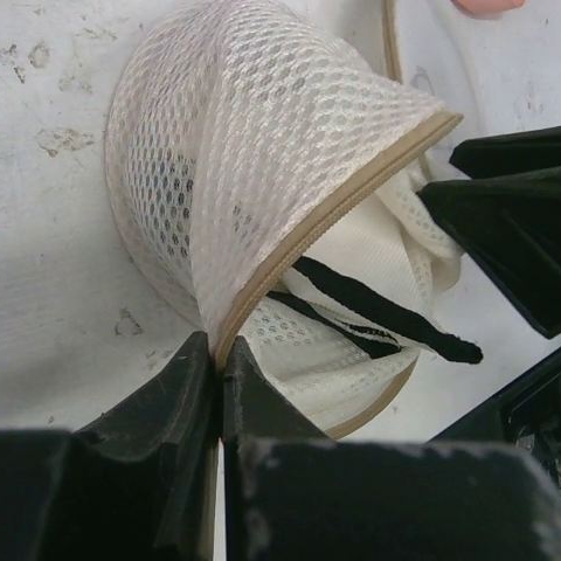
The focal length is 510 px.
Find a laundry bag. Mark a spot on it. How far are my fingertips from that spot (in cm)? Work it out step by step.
Where the fingertips would meet: at (220, 344), depth ≈ 14.9 cm
Laundry bag: at (267, 139), depth ≈ 12.9 cm
Ahead = object depth − fingertip depth = 12.9 − 14.9 = -2.0 cm
Right of the fingertips ≈ 1.2 cm
Down from the fingertips ≈ -5.4 cm
Straight-line distance = √(ahead² + right² + down²) = √((-2.0)² + 1.2² + (-5.4)²) = 5.9 cm
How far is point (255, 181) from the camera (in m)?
0.128
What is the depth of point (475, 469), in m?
0.032
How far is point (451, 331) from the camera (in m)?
0.360
